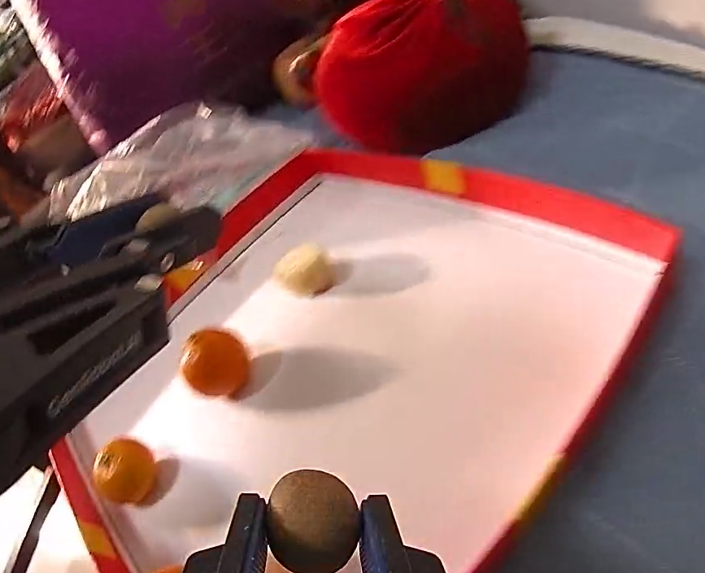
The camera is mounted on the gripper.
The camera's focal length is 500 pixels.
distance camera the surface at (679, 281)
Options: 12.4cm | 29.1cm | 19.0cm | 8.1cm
19.0cm
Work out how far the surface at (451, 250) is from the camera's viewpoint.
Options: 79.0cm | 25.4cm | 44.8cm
25.4cm
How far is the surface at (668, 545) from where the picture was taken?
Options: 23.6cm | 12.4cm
12.4cm
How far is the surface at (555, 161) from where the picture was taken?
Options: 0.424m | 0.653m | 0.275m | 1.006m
0.275m
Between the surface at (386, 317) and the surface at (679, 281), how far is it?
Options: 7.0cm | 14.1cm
14.1cm
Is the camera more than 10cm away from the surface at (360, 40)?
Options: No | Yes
Yes
